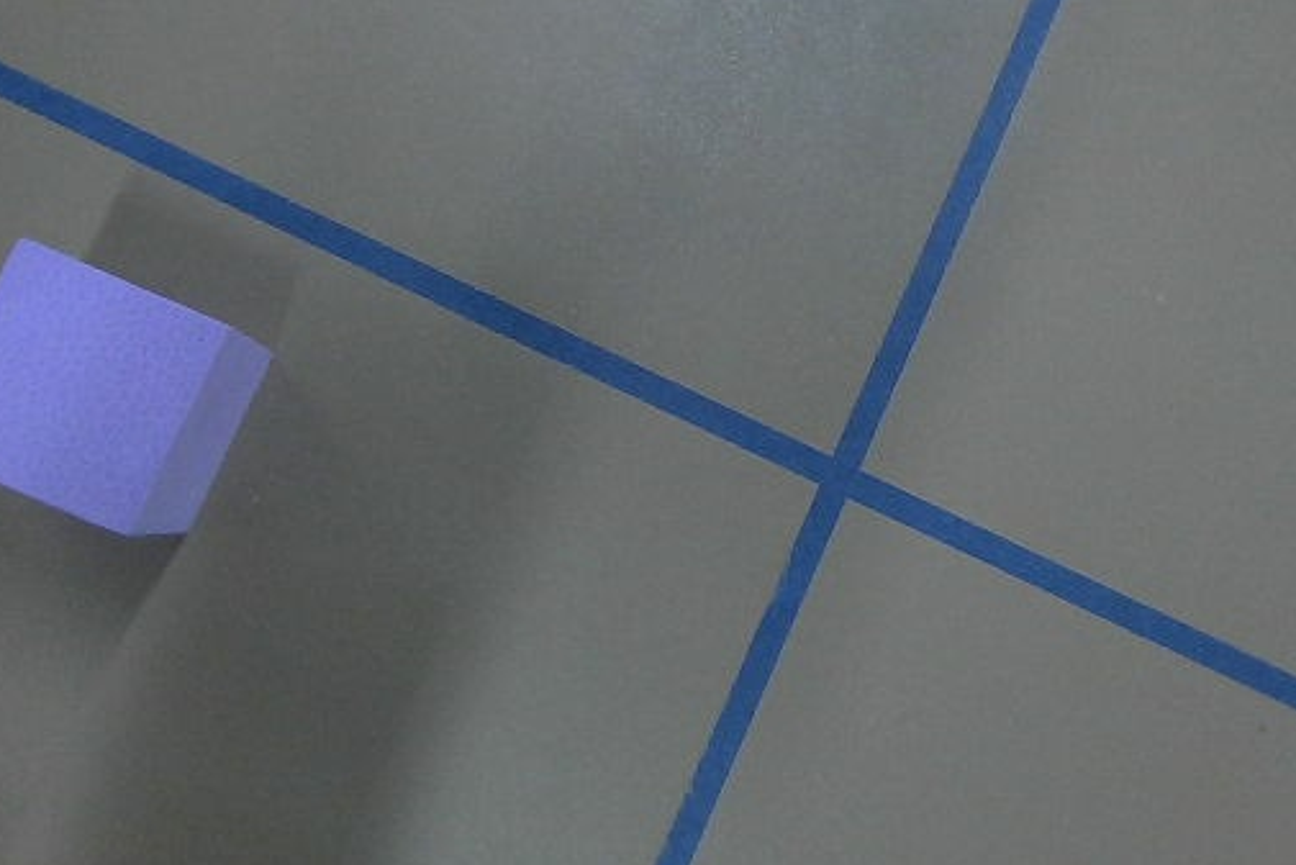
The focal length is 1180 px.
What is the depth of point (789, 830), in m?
0.372
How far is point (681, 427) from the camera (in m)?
0.387
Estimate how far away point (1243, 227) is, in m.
0.418
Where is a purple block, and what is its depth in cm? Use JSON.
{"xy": [93, 396], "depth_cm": 31.0}
